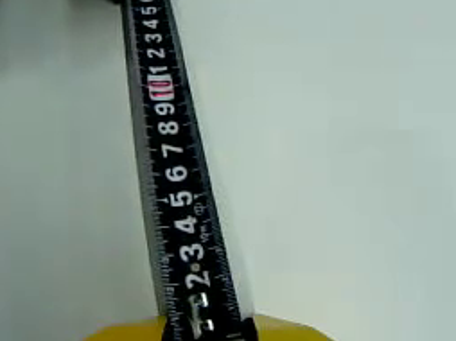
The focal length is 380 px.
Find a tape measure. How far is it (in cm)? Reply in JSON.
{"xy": [185, 237], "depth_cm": 12.8}
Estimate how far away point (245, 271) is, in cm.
13.4
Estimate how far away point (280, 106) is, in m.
0.17
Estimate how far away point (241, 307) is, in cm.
12.8
